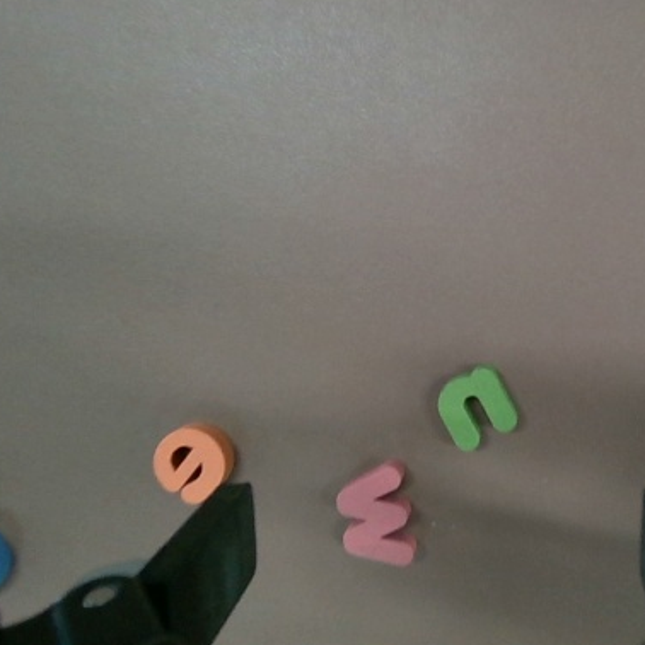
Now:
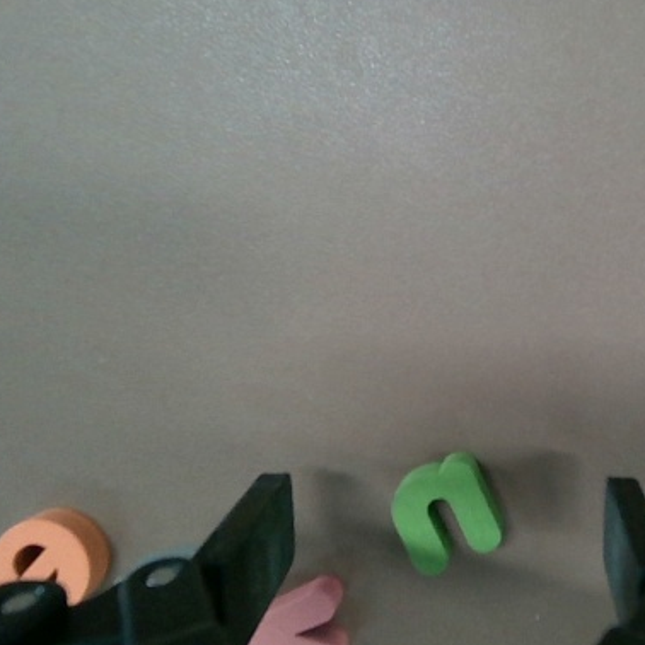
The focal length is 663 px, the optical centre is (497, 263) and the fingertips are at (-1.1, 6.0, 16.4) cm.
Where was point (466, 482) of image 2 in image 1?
[491, 385]
